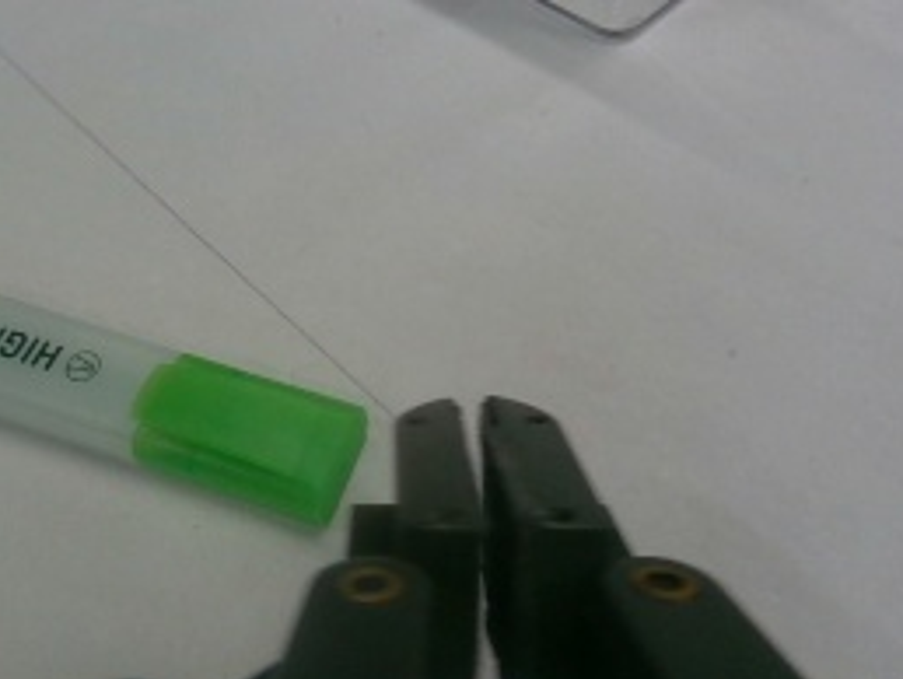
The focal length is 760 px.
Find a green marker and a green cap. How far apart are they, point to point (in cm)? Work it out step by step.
Green marker: at (127, 397), depth ≈ 14.8 cm
Green cap: at (239, 432), depth ≈ 14.3 cm
Gap across the image ≈ 2.4 cm
Depth gap = 14.8 - 14.3 = 0.5 cm
Total distance = sqrt(gap across the image^2 + depth gap^2) = sqrt(2.4^2 + 0.5^2) = 2.5 cm
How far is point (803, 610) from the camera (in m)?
0.135
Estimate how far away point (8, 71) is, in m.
0.221
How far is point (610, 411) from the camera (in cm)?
15.6
